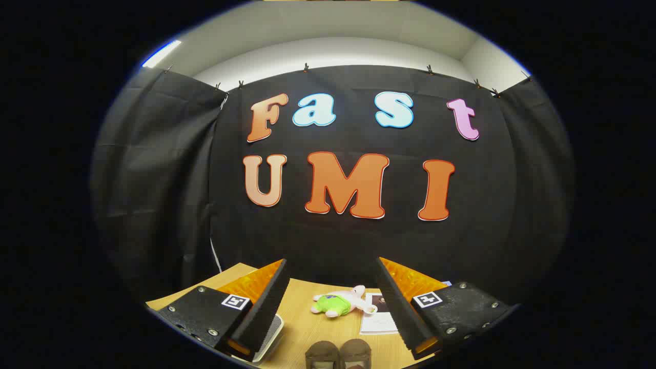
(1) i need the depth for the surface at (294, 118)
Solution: 776mm
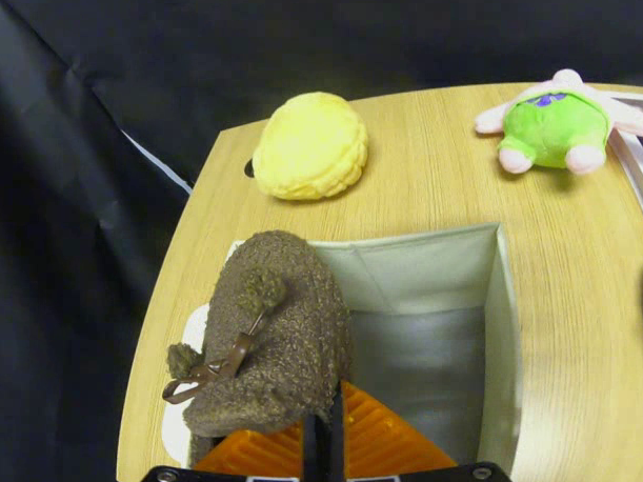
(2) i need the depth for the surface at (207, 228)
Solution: 519mm
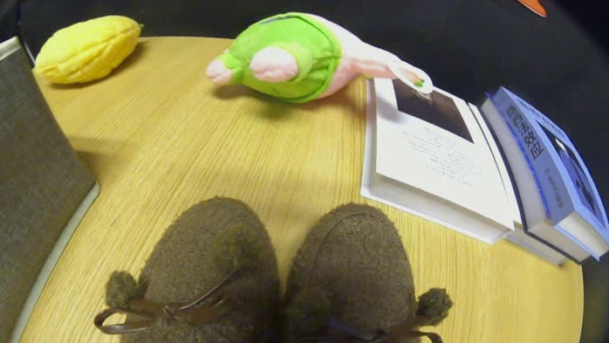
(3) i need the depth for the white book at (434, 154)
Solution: 254mm
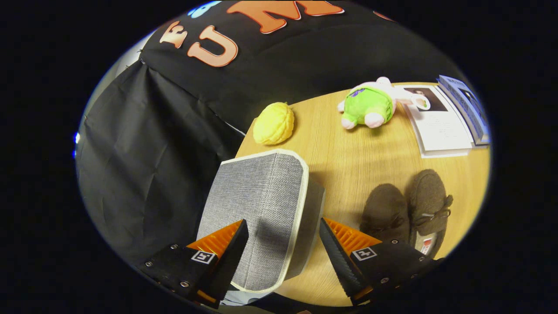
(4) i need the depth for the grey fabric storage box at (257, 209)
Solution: 155mm
